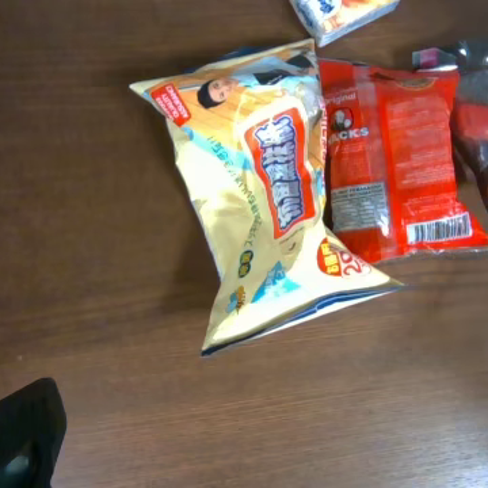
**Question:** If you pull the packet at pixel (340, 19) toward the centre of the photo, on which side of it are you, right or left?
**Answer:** left

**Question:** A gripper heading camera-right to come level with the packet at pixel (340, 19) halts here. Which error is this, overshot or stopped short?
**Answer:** stopped short

